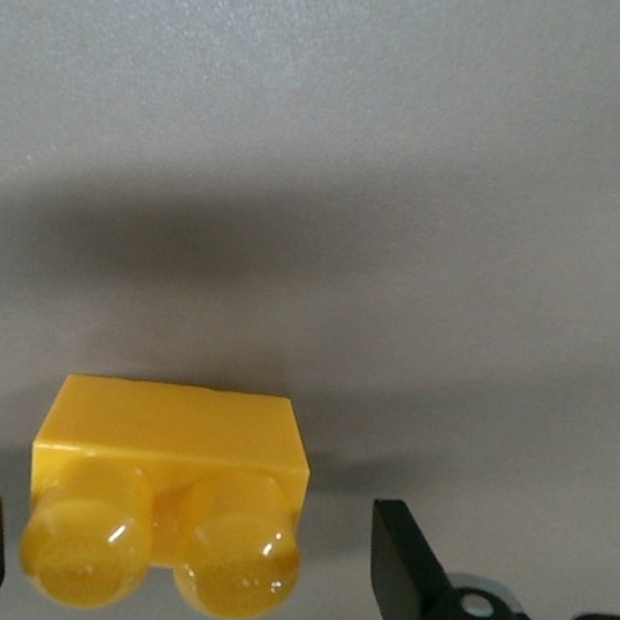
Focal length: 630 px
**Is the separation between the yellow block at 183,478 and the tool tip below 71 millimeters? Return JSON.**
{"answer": true}

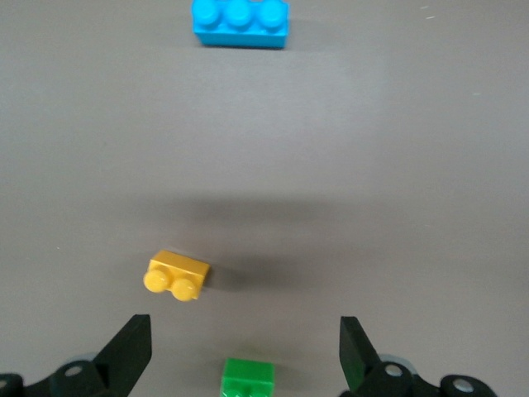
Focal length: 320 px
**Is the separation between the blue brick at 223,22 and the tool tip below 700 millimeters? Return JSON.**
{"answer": true}

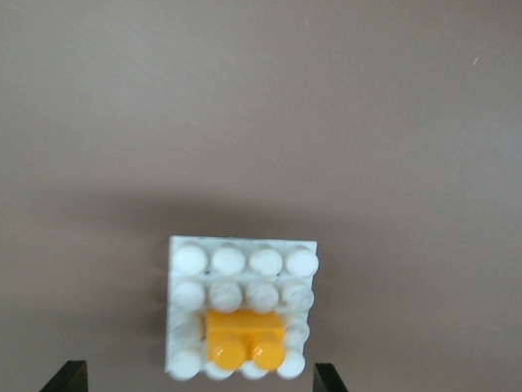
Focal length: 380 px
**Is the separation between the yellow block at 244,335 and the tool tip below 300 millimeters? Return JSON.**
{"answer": true}

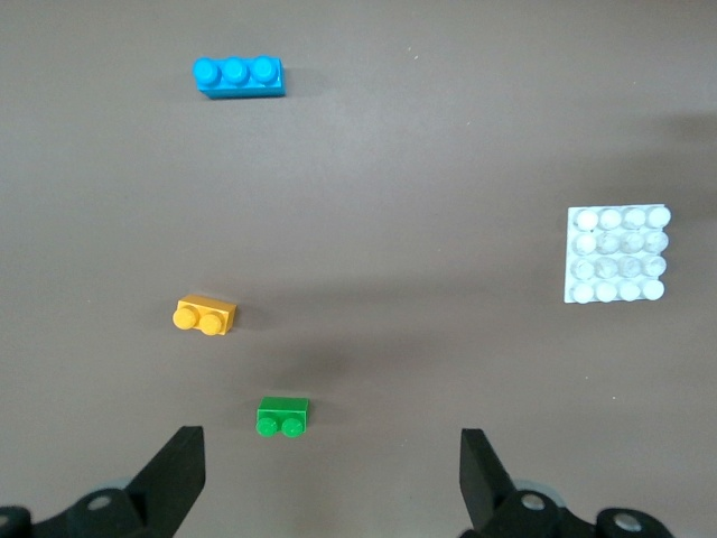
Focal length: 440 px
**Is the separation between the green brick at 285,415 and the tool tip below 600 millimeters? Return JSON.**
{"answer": true}

